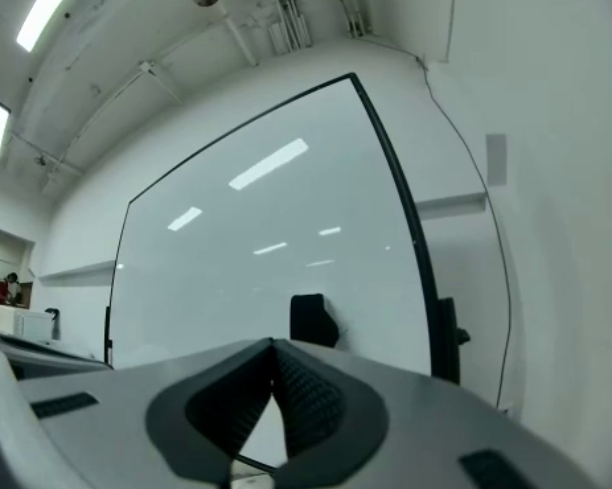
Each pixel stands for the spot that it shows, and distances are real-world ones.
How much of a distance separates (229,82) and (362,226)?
180.8 cm

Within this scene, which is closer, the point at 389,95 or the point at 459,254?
the point at 459,254

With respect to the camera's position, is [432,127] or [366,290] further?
[432,127]

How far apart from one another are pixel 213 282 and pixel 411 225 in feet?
1.351

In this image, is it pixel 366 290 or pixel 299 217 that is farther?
pixel 299 217

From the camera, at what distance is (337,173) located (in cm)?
37.9

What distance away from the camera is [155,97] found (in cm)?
135.7

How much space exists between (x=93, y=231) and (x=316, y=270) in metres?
2.197

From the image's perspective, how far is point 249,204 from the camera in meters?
0.443

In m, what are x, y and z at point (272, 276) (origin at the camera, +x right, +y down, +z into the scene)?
(-0.061, 0.061, 0.368)

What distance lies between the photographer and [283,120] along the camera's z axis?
0.488m

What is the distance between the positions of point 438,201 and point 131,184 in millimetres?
2044

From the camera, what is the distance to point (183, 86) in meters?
1.373

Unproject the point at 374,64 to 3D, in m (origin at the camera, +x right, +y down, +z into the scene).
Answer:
(0.477, -1.126, 0.988)

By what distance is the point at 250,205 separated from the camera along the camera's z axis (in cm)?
44.1

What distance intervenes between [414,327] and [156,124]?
2385 mm

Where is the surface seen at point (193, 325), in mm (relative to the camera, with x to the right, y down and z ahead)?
(-262, 198, 410)

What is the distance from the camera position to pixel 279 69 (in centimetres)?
119.4

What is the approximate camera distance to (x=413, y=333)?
0.862ft

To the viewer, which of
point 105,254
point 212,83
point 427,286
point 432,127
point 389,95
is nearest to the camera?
point 427,286

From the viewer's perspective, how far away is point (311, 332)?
0.916ft

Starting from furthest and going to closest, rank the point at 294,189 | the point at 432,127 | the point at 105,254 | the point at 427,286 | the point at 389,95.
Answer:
the point at 105,254
the point at 389,95
the point at 432,127
the point at 294,189
the point at 427,286

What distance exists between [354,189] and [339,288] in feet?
0.584
